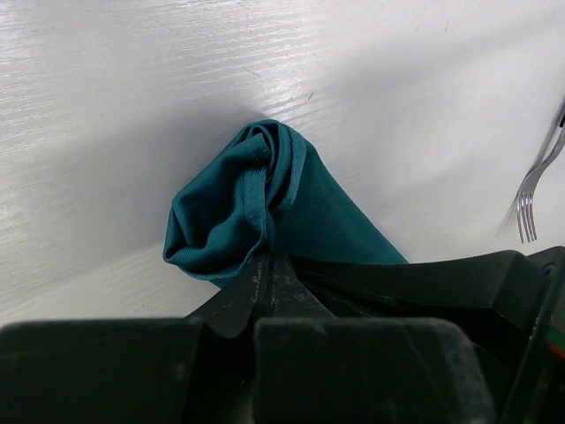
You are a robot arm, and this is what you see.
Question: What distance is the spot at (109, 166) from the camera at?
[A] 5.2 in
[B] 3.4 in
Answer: [A] 5.2 in

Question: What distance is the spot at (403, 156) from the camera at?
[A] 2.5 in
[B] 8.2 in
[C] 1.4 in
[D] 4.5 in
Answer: [B] 8.2 in

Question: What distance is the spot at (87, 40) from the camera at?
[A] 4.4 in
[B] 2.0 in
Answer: [A] 4.4 in

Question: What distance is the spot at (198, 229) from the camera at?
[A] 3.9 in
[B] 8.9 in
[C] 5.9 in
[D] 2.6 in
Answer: [C] 5.9 in

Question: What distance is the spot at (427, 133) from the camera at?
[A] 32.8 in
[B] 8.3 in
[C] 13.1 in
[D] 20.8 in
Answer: [B] 8.3 in

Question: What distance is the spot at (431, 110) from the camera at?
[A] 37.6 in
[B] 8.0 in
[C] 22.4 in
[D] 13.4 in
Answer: [B] 8.0 in

